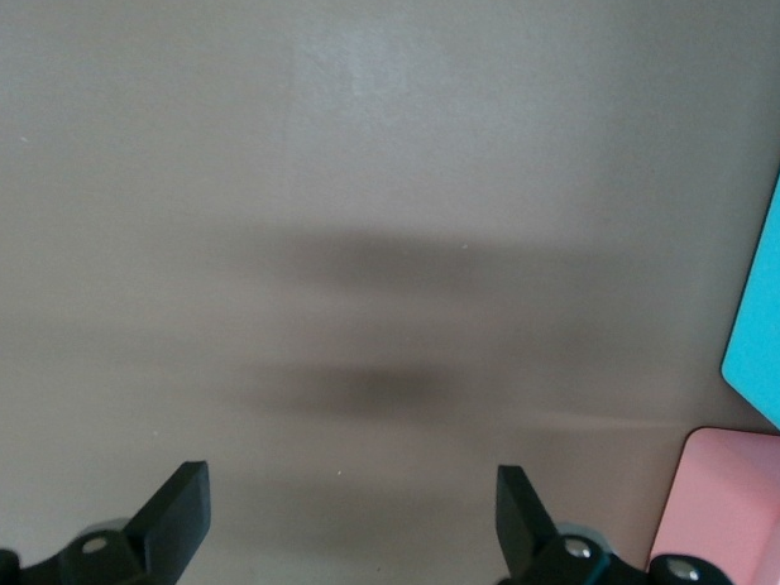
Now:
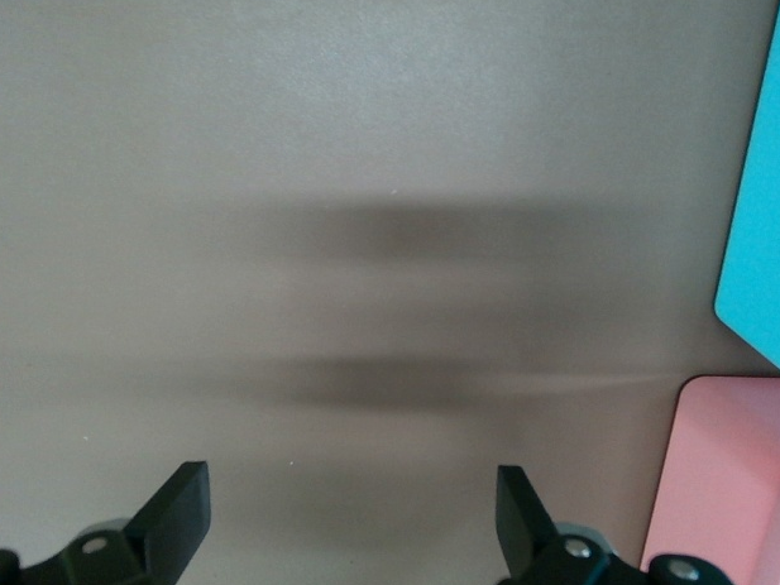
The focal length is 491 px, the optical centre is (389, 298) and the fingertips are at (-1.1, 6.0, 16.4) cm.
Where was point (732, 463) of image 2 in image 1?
[733, 502]
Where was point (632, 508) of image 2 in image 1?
[634, 538]
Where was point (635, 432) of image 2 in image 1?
[642, 471]
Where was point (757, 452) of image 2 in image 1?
[757, 495]
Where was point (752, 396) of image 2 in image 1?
[753, 448]
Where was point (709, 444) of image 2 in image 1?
[712, 485]
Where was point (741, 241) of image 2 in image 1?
[753, 307]
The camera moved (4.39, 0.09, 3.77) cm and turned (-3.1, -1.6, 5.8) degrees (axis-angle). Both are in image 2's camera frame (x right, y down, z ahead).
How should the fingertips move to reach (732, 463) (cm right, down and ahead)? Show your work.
Same point in image 1: (733, 502)
Lens distortion: small
Corrected for the turn = (733, 502) rotated by (3.1, 1.6, -5.8) degrees = (765, 439)
Parallax in x = 765 - 732 = 33 px
Pixels from centre = 765 - 389 = 376 px
Depth = (focal length · move right - pixels from centre · move ahead) / parallax = (491 · 4.39 - 376 · 3.77) / 33 = (2155.49 - 1417.52) / 33 = 737.97 / 33 = 22.4 cm
Right of the camera ≈ 15.8 cm
Down from the camera ≈ 7.6 cm
From the fingertips = (right, down, depth) - fingertips = (15.8, 7.6, 22.4) - (-1.1, 6.0, 16.4) = (16.9, 1.6, 6.0) cm
Would closing now pinch that exact spot? no
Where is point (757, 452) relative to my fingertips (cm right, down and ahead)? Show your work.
Same point in image 1: (757, 495)
Lens distortion: small
Corrected for the turn = (757, 495) rotated by (3.1, 1.6, -5.8) degrees = (789, 430)
Parallax in x = 789 - 757 = 32 px
Pixels from centre = 789 - 389 = 400 px
Depth = (focal length · move right - pixels from centre · move ahead) / parallax = (491 · 4.39 - 400 · 3.77) / 32 = (2155.49 - 1508) / 32 = 647.49 / 32 = 20.2 cm
Right of the camera ≈ 15.3 cm
Down from the camera ≈ 6.5 cm
From the fingertips = (right, down, depth) - fingertips = (15.3, 6.5, 20.2) - (-1.1, 6.0, 16.4) = (16.4, 0.5, 3.8) cm
Would closing now pinch that exact spot? no
